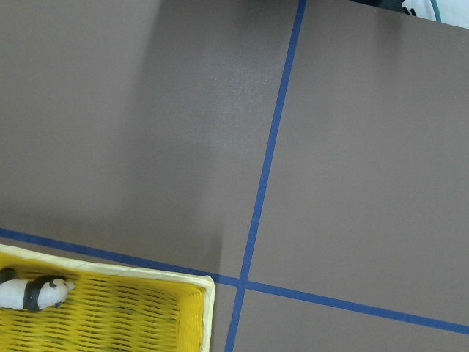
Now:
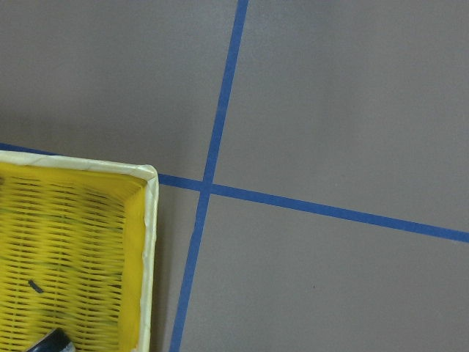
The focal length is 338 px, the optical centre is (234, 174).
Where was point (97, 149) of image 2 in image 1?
[155, 251]
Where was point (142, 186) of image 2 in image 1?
[201, 292]
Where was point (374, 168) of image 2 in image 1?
[378, 268]
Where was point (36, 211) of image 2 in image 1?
[104, 303]
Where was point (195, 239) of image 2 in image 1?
[232, 328]
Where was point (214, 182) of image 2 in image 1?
[249, 279]
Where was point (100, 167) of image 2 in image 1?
[170, 277]
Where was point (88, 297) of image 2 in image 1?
out of view
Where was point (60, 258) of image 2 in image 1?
[121, 344]
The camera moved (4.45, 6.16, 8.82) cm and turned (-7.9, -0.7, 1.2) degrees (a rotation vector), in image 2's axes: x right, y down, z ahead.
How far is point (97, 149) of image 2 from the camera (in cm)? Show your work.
Match in image 1: (155, 251)
Lens distortion: small
With the camera's turn undone = (155, 251) rotated by (7.9, 0.7, -1.2) degrees = (162, 205)
Shift in x = 162 - 97 = 65 px
Pixels from centre = 162 - 234 = -72 px
Depth = (focal length × move right - pixels from centre × move ahead) / shift = (338 × 4.45 - (-72) × 8.82) / 65 = (1504.1 - (-635.04)) / 65 = 2139.14 / 65 = 32.9 cm
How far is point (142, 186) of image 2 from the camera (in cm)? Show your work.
Match in image 1: (201, 292)
Lens distortion: small
With the camera's turn undone = (201, 292) rotated by (7.9, 0.7, -1.2) degrees = (208, 242)
Shift in x = 208 - 142 = 66 px
Pixels from centre = 208 - 234 = -26 px
Depth = (focal length × move right - pixels from centre × move ahead) / shift = (338 × 4.45 - (-26) × 8.82) / 66 = (1504.1 - (-229.32)) / 66 = 1733.42 / 66 = 26.3 cm
